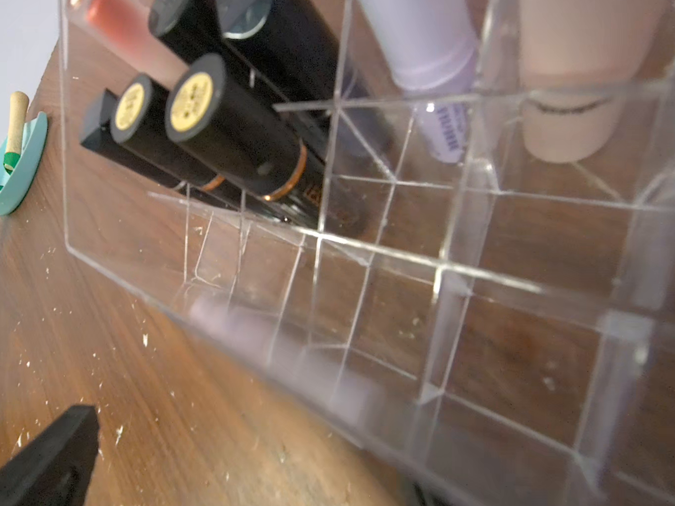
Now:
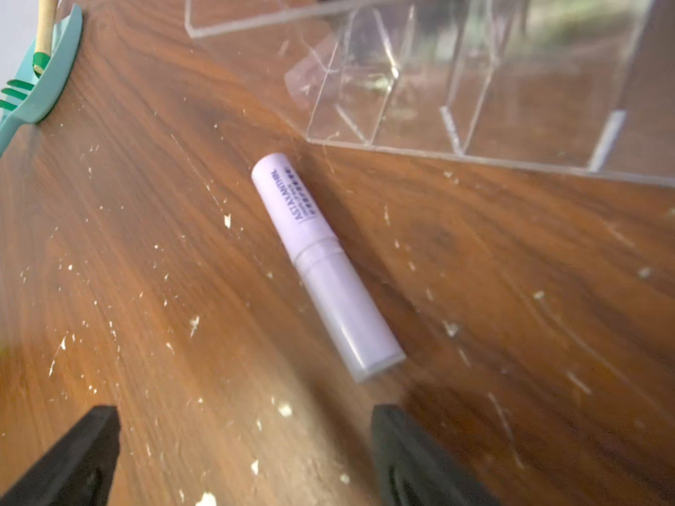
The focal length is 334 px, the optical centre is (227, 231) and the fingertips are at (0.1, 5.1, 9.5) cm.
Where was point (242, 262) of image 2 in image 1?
[154, 379]
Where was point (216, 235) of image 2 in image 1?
[137, 351]
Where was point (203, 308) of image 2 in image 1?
[126, 418]
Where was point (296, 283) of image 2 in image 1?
[190, 404]
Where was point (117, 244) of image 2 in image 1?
[65, 347]
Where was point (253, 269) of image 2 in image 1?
[161, 387]
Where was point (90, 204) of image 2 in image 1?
[46, 304]
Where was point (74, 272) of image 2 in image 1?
[31, 369]
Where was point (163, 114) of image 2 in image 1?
[104, 231]
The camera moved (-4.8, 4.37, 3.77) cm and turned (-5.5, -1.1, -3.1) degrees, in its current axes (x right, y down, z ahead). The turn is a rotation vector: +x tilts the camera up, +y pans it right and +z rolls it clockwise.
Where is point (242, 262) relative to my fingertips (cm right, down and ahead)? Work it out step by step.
In image 1: (154, 379)
Lens distortion: small
Corrected for the turn = (154, 379) rotated by (5.5, 1.1, 3.1) degrees = (156, 338)
Disparity in x = 156 − 242 = -86 px
Pixels from centre = 156 − 227 = -71 px
Depth = (focal length × move right − pixels from centre × move ahead) / disparity = (334 × (-4.8) − (-71) × 3.77) / (-86) = (-1603.2 − (-267.67)) / (-86) = -1335.53 / (-86) = 15.5 cm
Right of the camera = (x − centre x) × depth / focal length = (242 − 227) × 15.5 / 334 = 0.7 cm
Down from the camera = (y − centre y) × depth / focal length = (262 − 231) × 15.5 / 334 = 1.4 cm
Offset = (right, down, depth) − fingertips = (0.7, 1.4, 15.5) − (0.1, 5.1, 9.5) = (0.6, -3.7, 6.0) cm
Between the fingers? no
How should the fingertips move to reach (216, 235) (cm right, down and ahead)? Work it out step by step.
In image 1: (137, 351)
Lens distortion: small, but non-square pixels can throw off triangulation
Estimated depth ≈ 17.1 cm
Right of the camera = (x − centre x) × depth / focal length = (216 − 227) × 17.1 / 334 = -0.6 cm
Down from the camera = (y − centre y) × depth / focal length = (235 − 231) × 17.1 / 334 = 0.2 cm
Offset = (right, down, depth) − fingertips = (-0.6, 0.2, 17.1) − (0.1, 5.1, 9.5) = (-0.7, -4.9, 7.6) cm
Between the fingers? no
